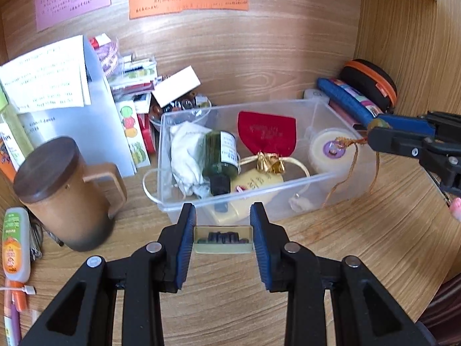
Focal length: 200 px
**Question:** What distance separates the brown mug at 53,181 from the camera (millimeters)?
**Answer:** 127 mm

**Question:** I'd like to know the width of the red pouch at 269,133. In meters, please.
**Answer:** 0.078 m

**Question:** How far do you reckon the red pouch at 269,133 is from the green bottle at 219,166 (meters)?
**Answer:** 0.081 m

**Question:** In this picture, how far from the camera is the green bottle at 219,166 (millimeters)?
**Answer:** 216 mm

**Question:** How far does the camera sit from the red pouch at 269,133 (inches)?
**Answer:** 9.9 in

